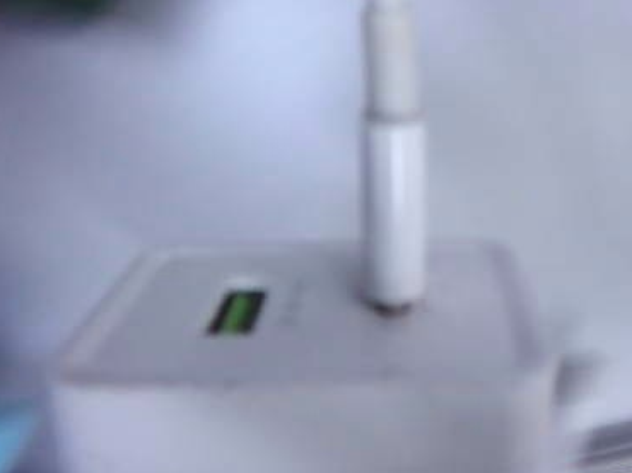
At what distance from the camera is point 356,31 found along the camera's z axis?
15.9 centimetres

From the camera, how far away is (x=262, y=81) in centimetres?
16.5

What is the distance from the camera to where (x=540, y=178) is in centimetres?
15.9

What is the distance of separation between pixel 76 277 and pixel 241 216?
4.0 centimetres

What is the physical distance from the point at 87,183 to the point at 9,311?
1.36 inches

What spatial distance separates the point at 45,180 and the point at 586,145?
116 millimetres

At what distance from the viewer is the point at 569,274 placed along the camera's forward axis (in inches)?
6.41

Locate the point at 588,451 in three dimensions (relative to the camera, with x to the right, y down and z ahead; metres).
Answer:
(0.061, 0.048, 0.170)

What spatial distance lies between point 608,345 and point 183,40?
112 millimetres

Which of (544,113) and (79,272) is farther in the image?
(79,272)

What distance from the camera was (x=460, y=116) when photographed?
0.159 m

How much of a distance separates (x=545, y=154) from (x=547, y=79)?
16 millimetres

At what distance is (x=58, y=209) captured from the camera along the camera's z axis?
178 millimetres

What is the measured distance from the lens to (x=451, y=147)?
16.1 cm

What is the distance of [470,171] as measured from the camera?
16.2 centimetres

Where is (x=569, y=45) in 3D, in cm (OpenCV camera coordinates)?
(5.2, -3.9, 15.2)

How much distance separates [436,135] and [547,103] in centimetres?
2.4

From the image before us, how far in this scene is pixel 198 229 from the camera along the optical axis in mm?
174

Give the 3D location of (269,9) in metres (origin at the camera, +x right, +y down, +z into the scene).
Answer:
(-0.010, -0.047, 0.161)
